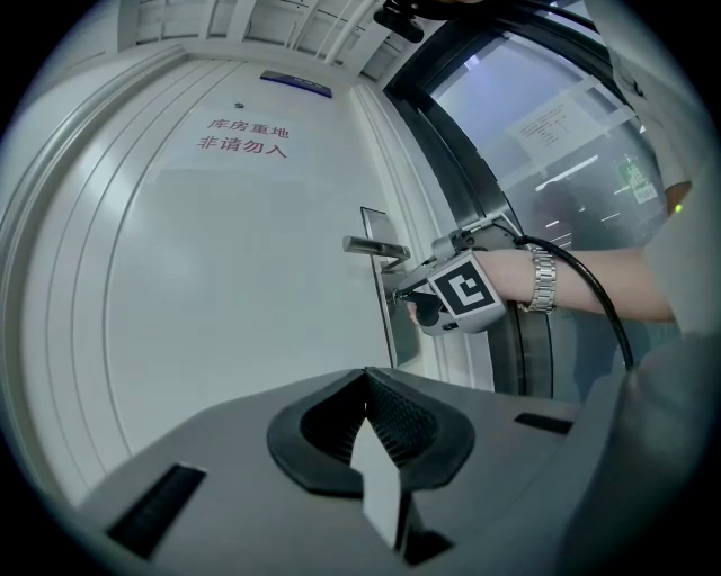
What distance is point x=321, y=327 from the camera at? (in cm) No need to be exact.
24cm.
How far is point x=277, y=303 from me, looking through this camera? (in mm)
220mm.
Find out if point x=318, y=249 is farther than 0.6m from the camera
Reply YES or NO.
NO.
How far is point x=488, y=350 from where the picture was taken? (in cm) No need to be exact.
43cm.
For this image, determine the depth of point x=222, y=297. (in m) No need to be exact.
0.18m.
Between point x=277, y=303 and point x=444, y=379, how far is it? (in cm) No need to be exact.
34cm.
